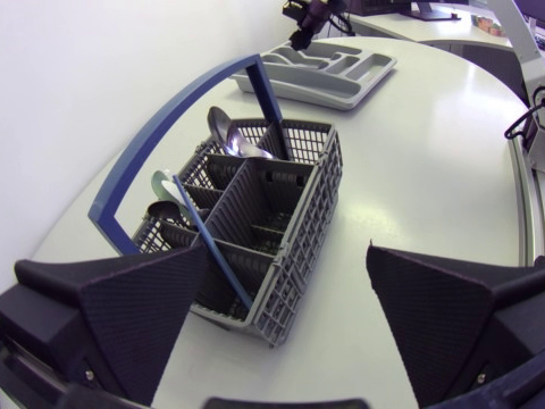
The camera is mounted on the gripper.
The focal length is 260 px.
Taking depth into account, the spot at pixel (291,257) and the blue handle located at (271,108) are 17 cm apart.
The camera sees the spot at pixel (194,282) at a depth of 9 cm.
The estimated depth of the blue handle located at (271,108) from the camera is 27 cm.
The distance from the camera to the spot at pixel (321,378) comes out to 21 cm.
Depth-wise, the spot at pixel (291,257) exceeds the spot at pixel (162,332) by 13 cm.
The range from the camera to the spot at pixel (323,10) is 41 cm.
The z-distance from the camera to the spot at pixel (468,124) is 37 cm.
